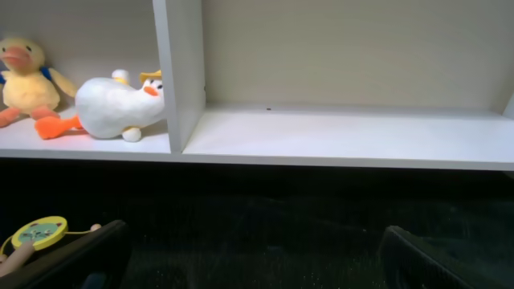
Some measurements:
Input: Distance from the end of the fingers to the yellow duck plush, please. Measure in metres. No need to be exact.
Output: 0.43
